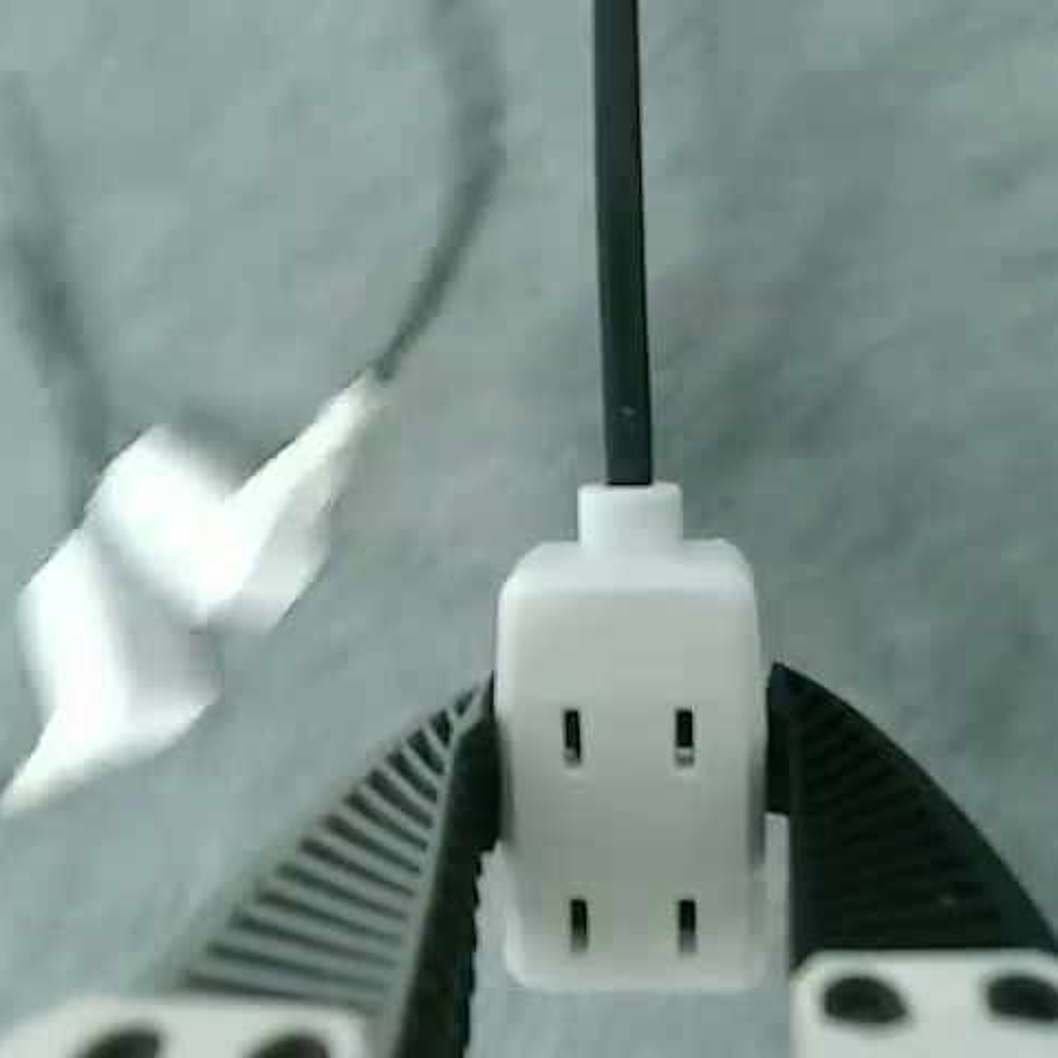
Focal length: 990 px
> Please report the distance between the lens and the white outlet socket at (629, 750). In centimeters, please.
11.6 cm
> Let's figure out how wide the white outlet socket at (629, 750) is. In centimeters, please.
3.2 cm
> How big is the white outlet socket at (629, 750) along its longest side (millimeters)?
60 mm
